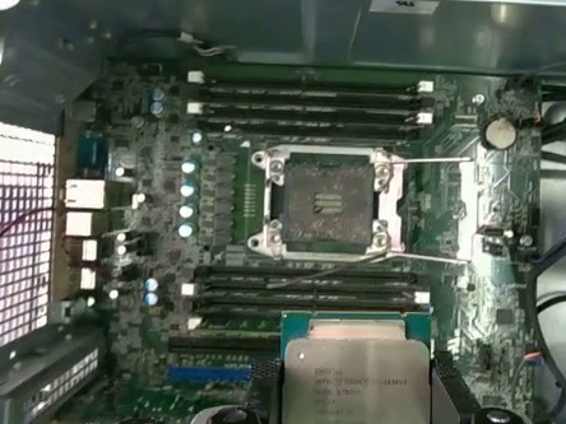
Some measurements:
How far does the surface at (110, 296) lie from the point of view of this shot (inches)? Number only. 13.2
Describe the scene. A gripper holds a computer processor above a green motherboard inside a metal case. The board has an open socket in a metal frame, with long black memory slots on either side of it. Cables run along the right side, and a perforated metal panel is at the left.
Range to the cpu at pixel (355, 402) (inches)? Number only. 5.9
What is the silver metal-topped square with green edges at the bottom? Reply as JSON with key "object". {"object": "cpu"}
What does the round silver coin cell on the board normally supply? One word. Power
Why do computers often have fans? Fans move air over hot parts to keep them from overheating.
